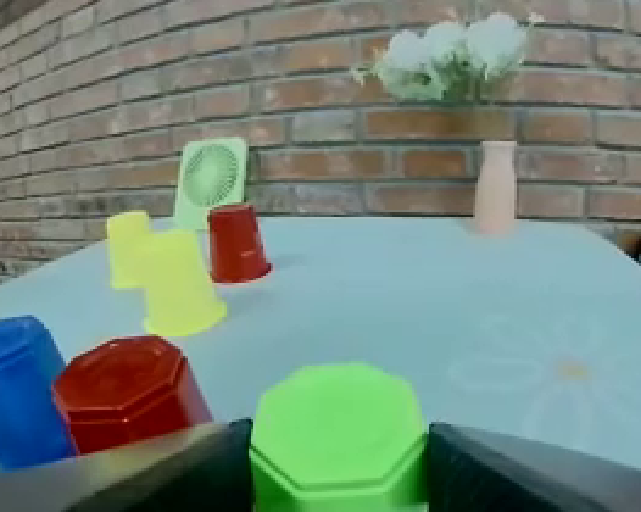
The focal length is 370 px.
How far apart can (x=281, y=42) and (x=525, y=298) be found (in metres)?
0.525

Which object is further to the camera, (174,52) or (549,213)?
(174,52)

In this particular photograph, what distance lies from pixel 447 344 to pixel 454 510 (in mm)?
182

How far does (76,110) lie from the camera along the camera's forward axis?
71.5cm

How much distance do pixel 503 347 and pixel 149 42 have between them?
75.8 centimetres

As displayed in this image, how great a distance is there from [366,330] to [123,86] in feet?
2.309

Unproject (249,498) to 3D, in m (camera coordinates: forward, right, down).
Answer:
(0.093, -0.021, 0.069)

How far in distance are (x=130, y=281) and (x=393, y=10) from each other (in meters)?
0.522

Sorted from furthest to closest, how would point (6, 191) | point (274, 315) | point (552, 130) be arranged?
point (6, 191), point (552, 130), point (274, 315)

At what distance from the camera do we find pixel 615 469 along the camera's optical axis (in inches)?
2.10

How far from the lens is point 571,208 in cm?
50.3

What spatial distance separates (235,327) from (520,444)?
9.97 inches

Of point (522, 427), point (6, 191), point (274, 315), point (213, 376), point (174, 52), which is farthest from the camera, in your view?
point (6, 191)

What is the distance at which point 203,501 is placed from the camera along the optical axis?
74 millimetres

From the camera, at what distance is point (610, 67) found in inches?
16.47

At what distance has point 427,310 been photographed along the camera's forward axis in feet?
0.984

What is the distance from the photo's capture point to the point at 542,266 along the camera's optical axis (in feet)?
1.193

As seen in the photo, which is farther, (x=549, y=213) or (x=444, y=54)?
(x=549, y=213)

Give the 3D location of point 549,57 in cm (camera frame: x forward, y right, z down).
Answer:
(44.4, 33.4, -29.4)

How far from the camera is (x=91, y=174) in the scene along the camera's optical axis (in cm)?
75.5

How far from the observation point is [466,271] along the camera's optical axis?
368 millimetres

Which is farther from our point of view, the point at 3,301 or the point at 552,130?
the point at 552,130

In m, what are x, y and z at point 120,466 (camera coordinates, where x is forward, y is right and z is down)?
(0.064, -0.041, 0.043)
